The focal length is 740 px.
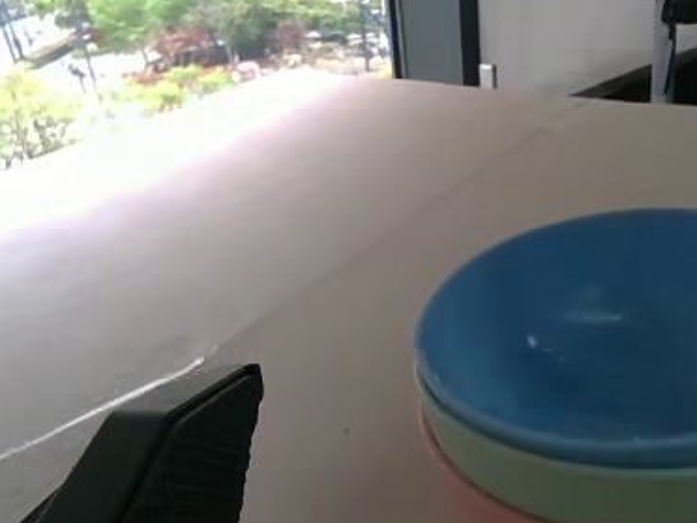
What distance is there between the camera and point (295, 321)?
400mm

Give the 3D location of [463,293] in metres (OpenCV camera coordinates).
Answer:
(0.042, 0.012, 0.264)

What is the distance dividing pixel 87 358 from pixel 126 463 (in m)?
0.35

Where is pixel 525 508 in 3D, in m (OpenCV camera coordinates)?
(0.047, 0.066, 0.189)

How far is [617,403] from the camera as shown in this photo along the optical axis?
263mm

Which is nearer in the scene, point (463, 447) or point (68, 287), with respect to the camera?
point (463, 447)

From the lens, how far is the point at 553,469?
17.6cm

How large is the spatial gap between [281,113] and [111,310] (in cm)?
39.7

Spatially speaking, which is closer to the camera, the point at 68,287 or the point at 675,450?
the point at 675,450

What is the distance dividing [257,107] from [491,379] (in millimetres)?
610

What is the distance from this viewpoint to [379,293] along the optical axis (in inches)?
16.37

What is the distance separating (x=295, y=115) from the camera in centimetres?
78.0

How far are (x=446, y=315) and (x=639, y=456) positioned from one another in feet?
0.33

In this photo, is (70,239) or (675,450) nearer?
(675,450)

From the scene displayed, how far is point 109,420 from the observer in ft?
0.26

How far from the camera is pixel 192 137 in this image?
0.75 metres

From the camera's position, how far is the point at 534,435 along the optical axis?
0.18 meters

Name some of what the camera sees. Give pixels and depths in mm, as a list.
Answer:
- blue bowl (639, 328): 271 mm
- green bowl (613, 486): 168 mm
